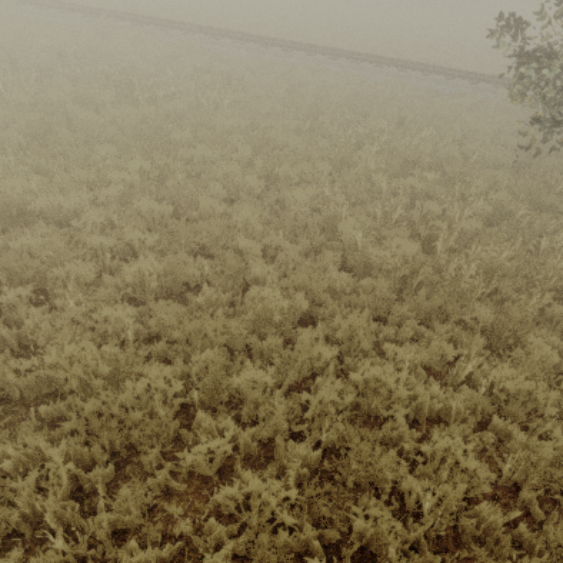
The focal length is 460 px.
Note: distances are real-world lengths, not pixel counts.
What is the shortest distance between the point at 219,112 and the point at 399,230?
7.23 m

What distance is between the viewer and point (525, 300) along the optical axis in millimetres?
6488

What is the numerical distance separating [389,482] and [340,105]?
13.5 m

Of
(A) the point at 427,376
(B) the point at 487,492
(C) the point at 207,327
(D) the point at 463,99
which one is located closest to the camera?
(B) the point at 487,492

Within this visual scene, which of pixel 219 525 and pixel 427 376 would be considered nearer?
pixel 219 525

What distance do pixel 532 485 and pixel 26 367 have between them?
5547mm

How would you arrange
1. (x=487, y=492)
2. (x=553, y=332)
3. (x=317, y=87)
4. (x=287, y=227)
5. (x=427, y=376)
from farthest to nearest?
1. (x=317, y=87)
2. (x=287, y=227)
3. (x=553, y=332)
4. (x=427, y=376)
5. (x=487, y=492)

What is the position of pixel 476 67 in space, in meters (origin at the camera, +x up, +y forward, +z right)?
(12.34, 28.41, 11.62)

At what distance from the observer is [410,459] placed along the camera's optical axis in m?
4.56

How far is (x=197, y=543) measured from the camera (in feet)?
12.1

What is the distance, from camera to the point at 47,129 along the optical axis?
11.4 metres

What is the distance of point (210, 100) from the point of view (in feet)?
47.5

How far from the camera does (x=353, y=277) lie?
7.88 metres

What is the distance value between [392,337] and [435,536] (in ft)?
9.89

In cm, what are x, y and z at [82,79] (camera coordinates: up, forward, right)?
(569, 1485, -570)

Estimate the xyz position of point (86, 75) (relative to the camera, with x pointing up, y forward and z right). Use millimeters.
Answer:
(6965, 17800, -6679)

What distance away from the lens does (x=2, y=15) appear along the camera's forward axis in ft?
74.2

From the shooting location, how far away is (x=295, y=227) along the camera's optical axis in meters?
8.62

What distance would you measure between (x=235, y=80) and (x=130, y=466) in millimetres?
14712

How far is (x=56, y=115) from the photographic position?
12653mm

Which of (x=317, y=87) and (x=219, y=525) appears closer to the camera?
(x=219, y=525)

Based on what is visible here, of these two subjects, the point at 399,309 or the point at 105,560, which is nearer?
the point at 105,560

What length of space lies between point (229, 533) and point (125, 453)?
4.63 ft
